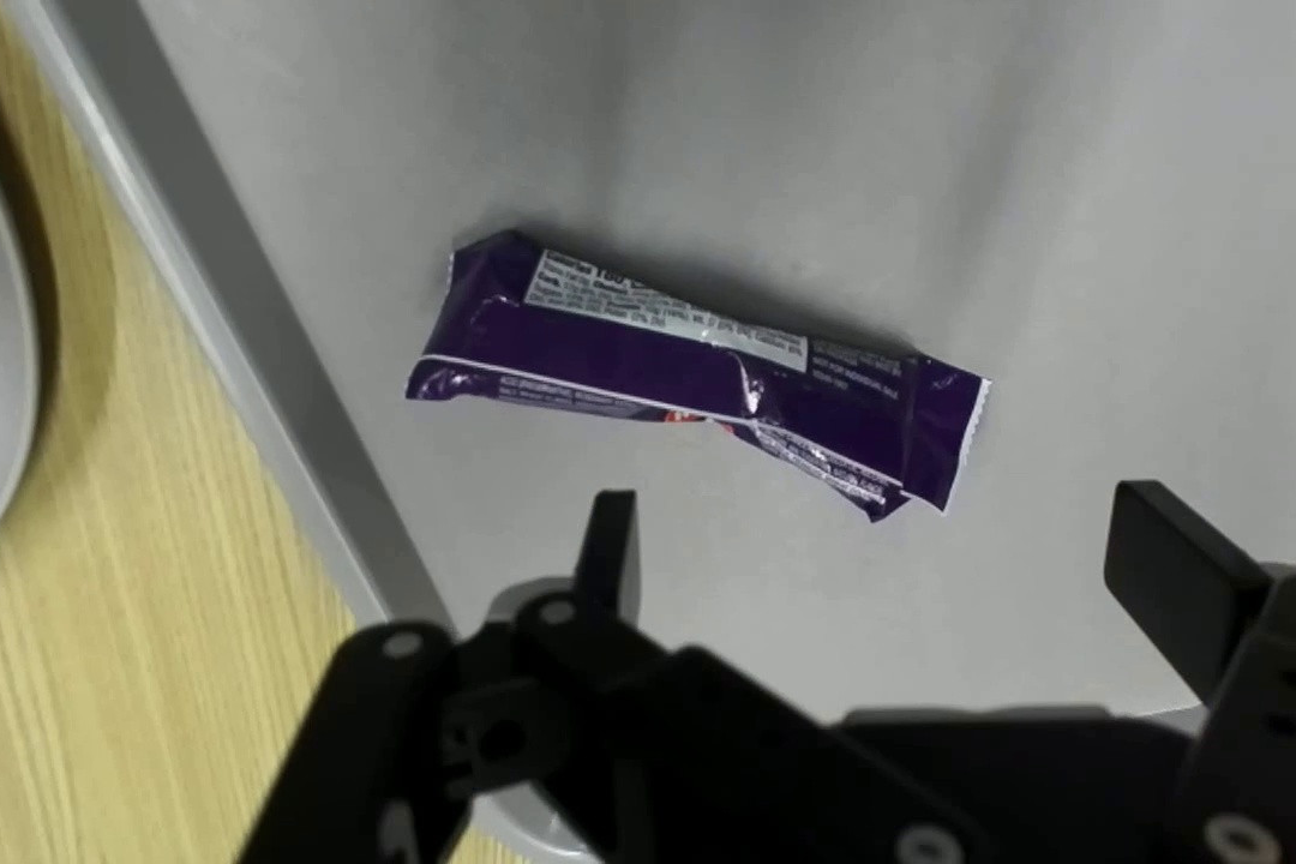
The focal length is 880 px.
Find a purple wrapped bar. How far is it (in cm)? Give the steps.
Location: (690, 361)
Edge pixels: (441, 309), (967, 448)
Span in the image = sqrt((967 - 441)^2 + (448 - 309)^2) = 544 px
True span: about 14.2 cm
Depth = focal length * true span / span in the image = 880 * 14.2 / 544 = 23.0 cm
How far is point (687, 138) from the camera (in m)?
0.216
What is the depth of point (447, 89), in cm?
21.0
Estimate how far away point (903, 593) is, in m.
0.280
